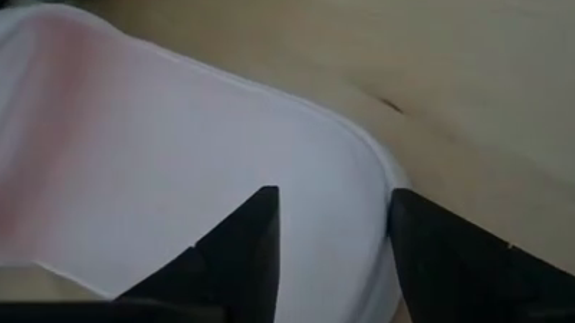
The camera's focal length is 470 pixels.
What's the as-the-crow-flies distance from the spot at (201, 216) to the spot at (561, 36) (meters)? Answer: around 0.122 m
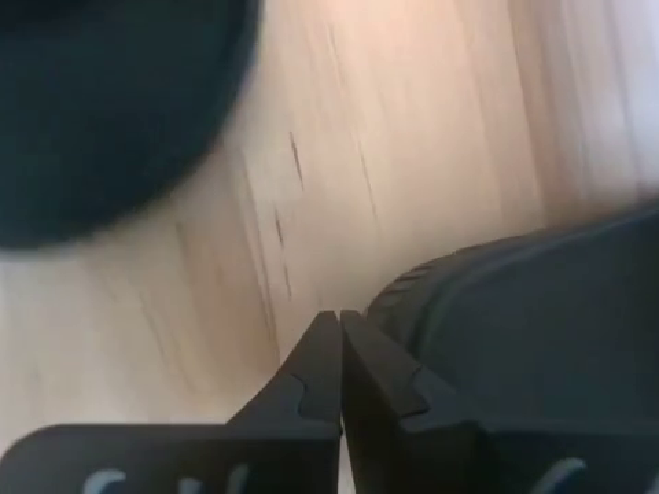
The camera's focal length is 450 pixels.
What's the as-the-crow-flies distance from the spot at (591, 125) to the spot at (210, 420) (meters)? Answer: around 0.180 m
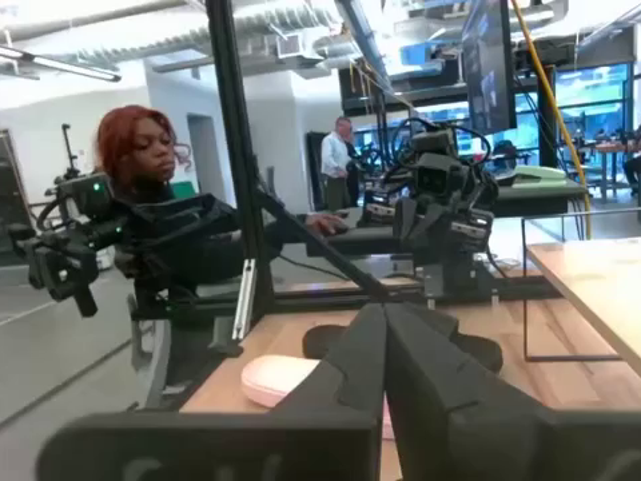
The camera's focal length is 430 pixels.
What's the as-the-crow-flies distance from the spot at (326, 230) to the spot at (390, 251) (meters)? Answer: around 0.192 m
